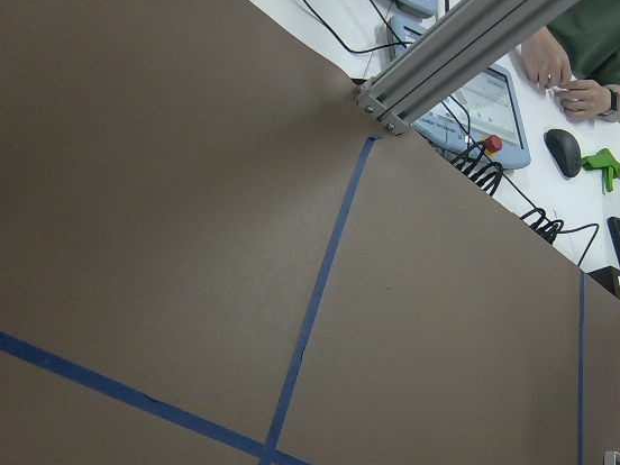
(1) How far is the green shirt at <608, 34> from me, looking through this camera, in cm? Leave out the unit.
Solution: 128.8
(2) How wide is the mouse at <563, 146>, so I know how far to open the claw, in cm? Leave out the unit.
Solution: 5.7
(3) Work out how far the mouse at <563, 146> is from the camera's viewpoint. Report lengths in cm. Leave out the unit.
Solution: 105.1
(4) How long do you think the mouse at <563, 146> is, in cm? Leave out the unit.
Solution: 9.9
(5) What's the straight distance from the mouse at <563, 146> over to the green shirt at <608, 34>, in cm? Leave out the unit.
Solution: 44.6
